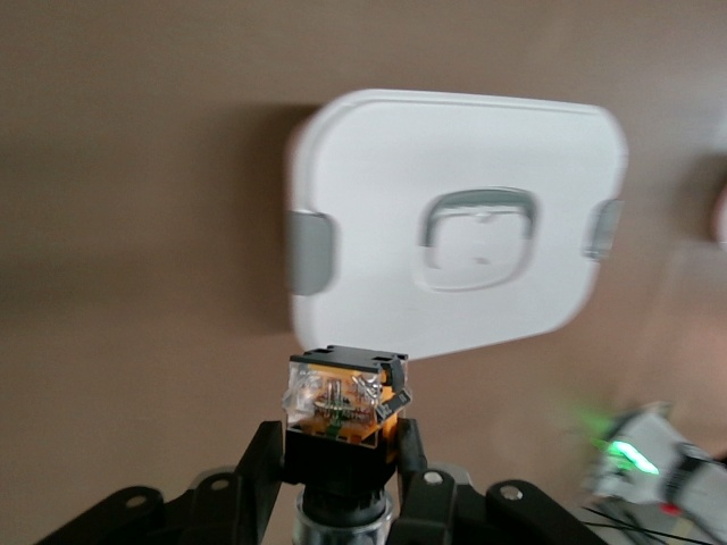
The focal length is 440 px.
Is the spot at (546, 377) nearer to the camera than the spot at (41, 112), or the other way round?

The spot at (41, 112) is the nearer one.

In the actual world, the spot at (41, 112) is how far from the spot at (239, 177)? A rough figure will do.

approx 17 centimeters

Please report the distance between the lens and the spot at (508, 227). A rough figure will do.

Looks like 40 centimeters.

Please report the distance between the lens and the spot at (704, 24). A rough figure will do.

Depth: 61 centimeters.

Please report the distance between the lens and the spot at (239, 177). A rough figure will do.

Roughly 45 centimeters.

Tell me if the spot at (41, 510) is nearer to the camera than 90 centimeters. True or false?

true

